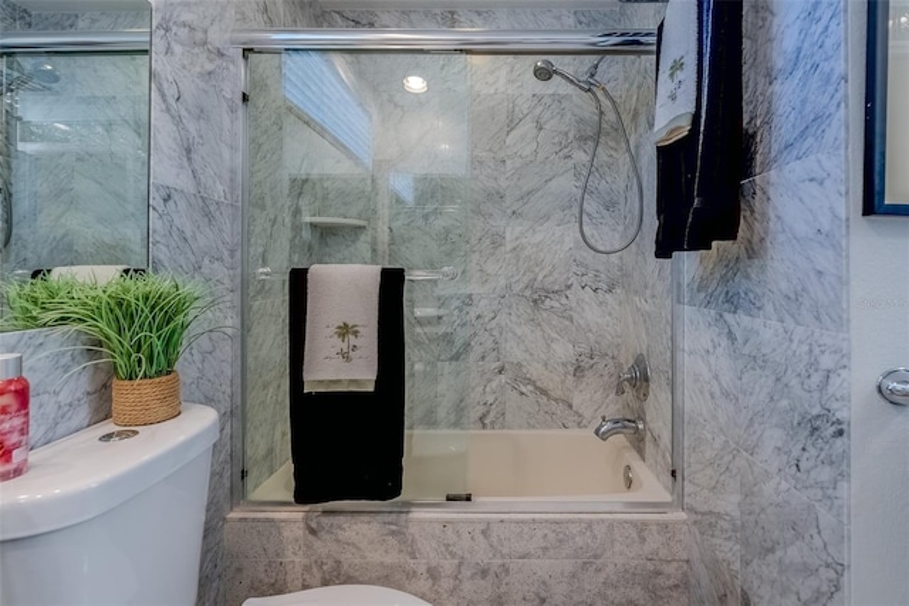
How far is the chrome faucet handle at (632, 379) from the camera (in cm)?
156.2
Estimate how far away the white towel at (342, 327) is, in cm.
121.1
